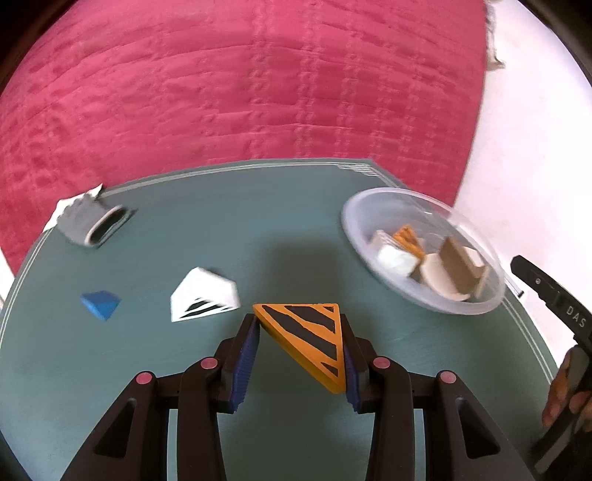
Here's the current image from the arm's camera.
From this vantage point, how far off is the spot at pixel <255, 379>? Give it in centimetres. Reply in plain English.

14.4cm, roughly.

I'd like to know which is nearer the camera: the spot at pixel <260, 269> or the spot at pixel <221, 285>. Reply in plain English.

The spot at pixel <221, 285> is closest.

Tell me the distance between the camera and the spot at pixel <477, 305>. Give it in centimetres. Reply in plain English.

It's about 15.8cm away.

does the camera sit more than 20cm from the spot at pixel <171, 169>
True or false?

true

How long would a straight line from the spot at pixel <171, 169> to the spot at pixel <221, 285> be? Give it in centimetres. Reply in plain English.

Roughly 34.8cm in a straight line.

What's the z-distance of the spot at pixel <419, 162> from the camera? Give it in centimetres. Reply in plain English.

56.6cm.

What's the depth of the spot at pixel <253, 134> in this frame? Give it in centimetres. Reply in plain English.

Around 40.9cm.

